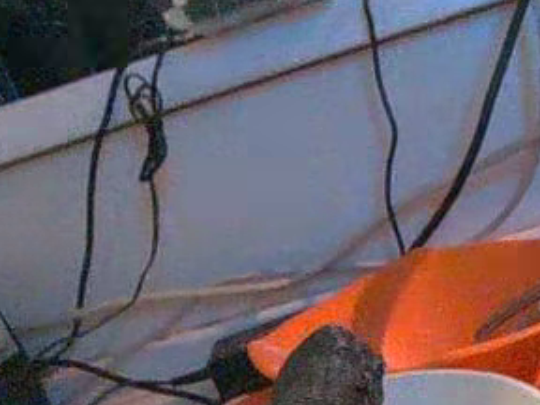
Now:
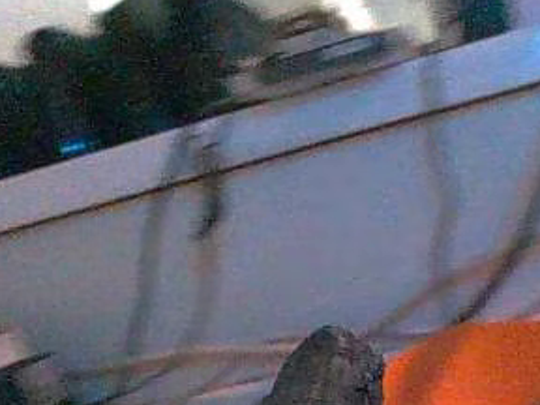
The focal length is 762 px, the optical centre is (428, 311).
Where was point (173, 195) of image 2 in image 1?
[112, 139]
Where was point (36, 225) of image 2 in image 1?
out of view
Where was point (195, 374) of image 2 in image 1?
[149, 320]
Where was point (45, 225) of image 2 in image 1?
out of view
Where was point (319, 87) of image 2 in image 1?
[256, 20]
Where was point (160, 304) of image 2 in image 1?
[107, 252]
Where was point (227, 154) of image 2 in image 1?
[166, 94]
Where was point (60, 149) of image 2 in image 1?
out of view
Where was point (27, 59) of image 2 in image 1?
out of view
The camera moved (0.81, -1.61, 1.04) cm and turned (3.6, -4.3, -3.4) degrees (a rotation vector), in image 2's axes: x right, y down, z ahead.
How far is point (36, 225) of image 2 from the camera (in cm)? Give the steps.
In image 1: out of view, so can't triangulate
Depth ≈ 57.2 cm
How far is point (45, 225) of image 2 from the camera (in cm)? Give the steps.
In image 1: out of view, so can't triangulate
Depth ≈ 57.2 cm
